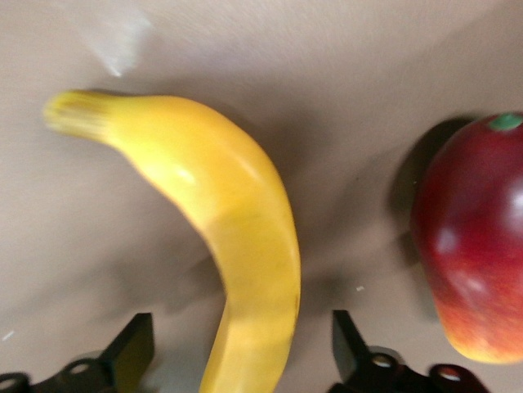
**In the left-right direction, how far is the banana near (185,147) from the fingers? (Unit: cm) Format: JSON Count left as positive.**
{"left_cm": 1.6}

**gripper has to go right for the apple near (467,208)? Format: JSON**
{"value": true}

